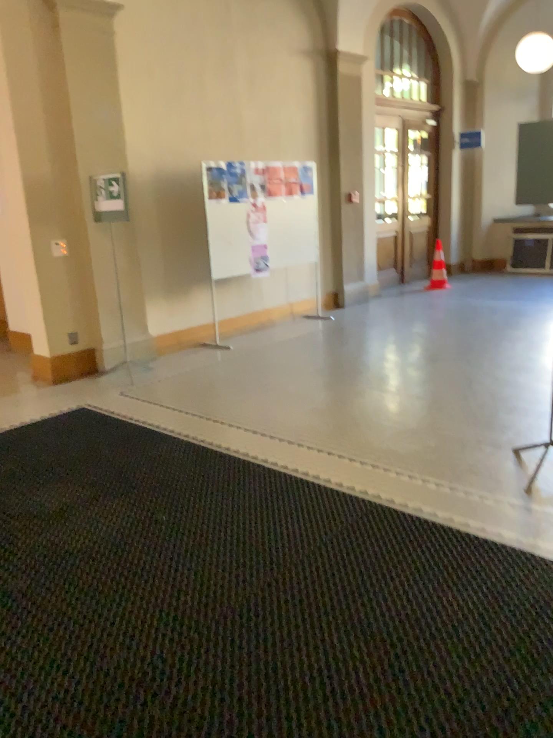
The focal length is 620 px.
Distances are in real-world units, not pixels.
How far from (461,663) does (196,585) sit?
1.06 meters

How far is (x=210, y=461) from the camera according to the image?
3.75 m

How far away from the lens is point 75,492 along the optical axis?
3.41 meters

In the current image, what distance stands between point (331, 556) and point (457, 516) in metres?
0.69

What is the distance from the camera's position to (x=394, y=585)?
96.5 inches

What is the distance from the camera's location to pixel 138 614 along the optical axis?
7.77ft

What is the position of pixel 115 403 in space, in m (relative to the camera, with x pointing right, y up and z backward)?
(-1.28, -0.34, -4.94)

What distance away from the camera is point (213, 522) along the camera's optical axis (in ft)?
9.84

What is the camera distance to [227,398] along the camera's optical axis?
193 inches

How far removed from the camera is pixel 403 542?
2.75m

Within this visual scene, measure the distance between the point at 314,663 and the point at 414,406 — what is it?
2.64 metres

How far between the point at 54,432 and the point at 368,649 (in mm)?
3018

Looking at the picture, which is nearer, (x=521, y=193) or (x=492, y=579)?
(x=492, y=579)

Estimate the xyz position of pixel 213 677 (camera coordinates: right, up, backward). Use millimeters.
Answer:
(-205, -1044, -2037)

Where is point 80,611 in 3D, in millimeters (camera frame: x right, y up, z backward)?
(-757, -972, -2400)

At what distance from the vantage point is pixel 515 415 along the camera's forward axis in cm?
415

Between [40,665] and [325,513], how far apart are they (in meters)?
1.43

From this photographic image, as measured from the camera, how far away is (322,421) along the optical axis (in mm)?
4297

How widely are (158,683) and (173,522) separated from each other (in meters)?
1.03
